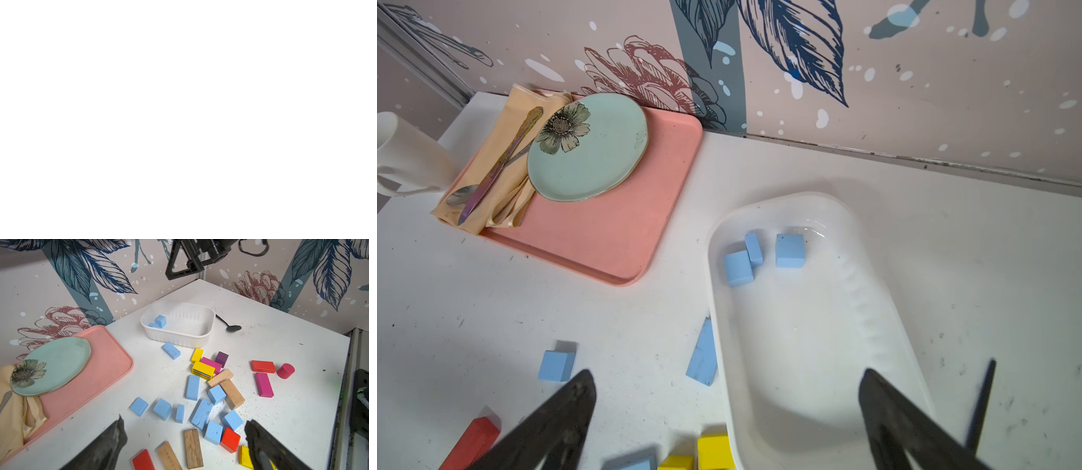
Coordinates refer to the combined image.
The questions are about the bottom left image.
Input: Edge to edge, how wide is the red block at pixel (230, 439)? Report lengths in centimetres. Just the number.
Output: 3.2
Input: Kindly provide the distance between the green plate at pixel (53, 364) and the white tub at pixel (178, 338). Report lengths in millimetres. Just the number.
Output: 381
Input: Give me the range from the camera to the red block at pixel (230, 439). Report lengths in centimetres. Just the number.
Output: 25.2
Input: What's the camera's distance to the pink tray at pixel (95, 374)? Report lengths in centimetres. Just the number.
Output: 37.5
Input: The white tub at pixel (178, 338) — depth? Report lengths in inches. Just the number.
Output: 16.5
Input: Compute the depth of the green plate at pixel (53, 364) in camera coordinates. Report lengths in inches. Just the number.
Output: 15.3
